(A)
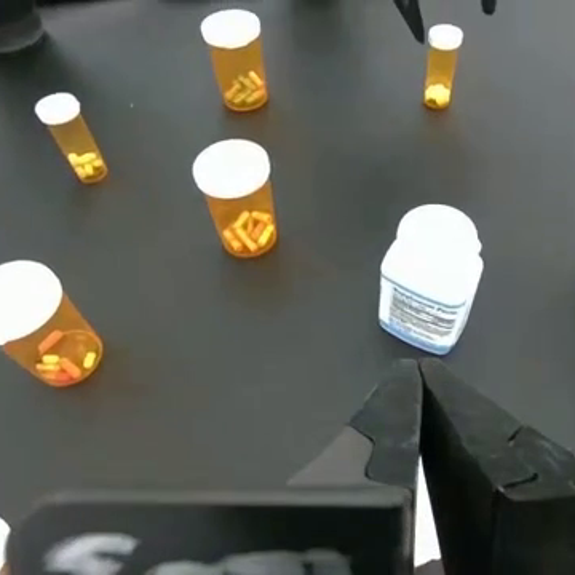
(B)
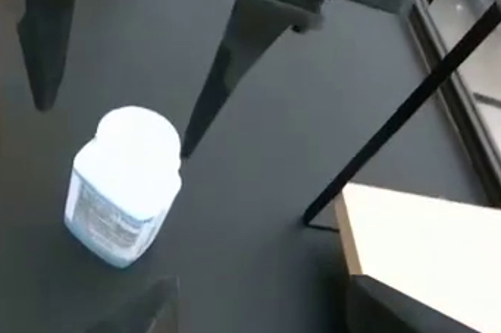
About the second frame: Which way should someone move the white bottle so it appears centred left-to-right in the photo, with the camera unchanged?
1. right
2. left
1

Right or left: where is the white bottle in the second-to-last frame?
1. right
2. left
1

